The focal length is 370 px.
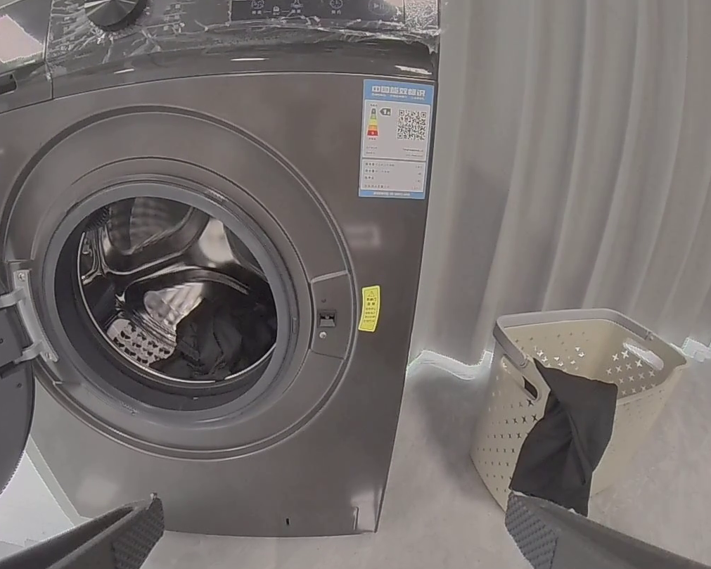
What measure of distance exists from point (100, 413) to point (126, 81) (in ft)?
1.427

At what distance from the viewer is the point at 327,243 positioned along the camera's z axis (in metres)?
0.375

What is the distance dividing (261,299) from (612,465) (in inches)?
31.66

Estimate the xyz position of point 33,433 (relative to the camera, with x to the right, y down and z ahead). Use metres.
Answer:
(-0.516, 0.231, 0.425)

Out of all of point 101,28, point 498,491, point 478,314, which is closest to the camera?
point 101,28

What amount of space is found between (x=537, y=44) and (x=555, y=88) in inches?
5.04

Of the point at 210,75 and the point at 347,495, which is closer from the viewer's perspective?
the point at 210,75

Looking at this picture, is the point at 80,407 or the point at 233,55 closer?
the point at 233,55

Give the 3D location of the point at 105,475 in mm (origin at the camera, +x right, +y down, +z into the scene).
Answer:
(-408, 308, 468)

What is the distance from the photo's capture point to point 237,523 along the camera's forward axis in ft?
1.755

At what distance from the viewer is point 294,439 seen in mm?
466

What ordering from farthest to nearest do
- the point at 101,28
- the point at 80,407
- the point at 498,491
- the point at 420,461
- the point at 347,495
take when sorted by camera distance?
the point at 420,461, the point at 498,491, the point at 347,495, the point at 80,407, the point at 101,28

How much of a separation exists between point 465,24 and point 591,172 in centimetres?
53.2

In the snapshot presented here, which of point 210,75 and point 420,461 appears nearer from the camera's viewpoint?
point 210,75

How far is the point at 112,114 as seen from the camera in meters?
0.297

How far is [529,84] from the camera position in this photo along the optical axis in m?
0.808

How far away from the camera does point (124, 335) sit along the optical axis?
63.5 centimetres

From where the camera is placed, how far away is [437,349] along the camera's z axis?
1.171 meters

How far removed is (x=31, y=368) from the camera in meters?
0.366

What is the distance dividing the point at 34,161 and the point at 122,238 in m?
0.357

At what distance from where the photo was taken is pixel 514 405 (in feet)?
2.008

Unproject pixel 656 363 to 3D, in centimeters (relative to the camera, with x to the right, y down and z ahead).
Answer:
(65.7, 15.6, 65.5)

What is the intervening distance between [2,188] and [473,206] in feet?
3.284
